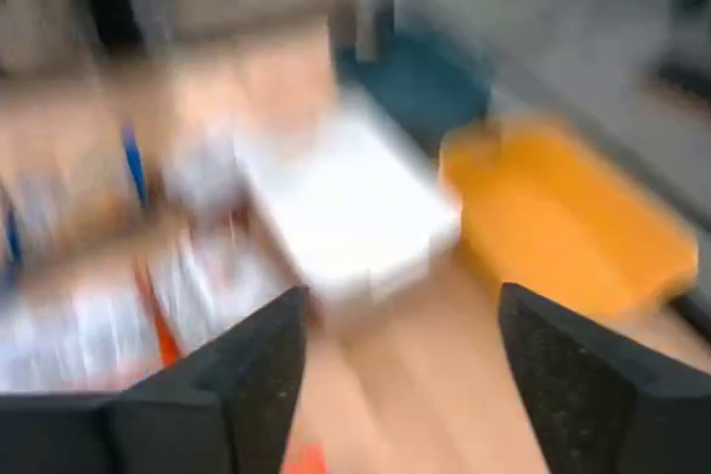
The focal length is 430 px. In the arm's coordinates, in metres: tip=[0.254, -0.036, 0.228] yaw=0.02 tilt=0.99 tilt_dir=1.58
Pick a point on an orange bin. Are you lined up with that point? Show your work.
Orange bin: pixel (568, 235)
Spot straight below the gripper: (373, 462)
Gap right in the picture ≈ 0.199 m
Gap up in the picture ≈ 0.205 m
Picture right, in the arm's axes = (cos(yaw), sin(yaw)) = (cos(0.02), sin(0.02)) = (1.000, 0.020)
Picture up, in the arm's axes = (-sin(yaw), cos(yaw)) = (-0.020, 1.000)
Move = gap right × picture right + gap up × picture up = 0.199 × (1.000, 0.020) + 0.205 × (-0.020, 1.000) = (0.195, 0.209) m
New position = tip + move = (0.254, -0.036) + (0.195, 0.209) = (0.449, 0.173) m
Distance to move = √(0.195² + 0.209²) = 0.286 m
Lined up (within 0.02 m)? 0.286 ≥ 0.02, so no
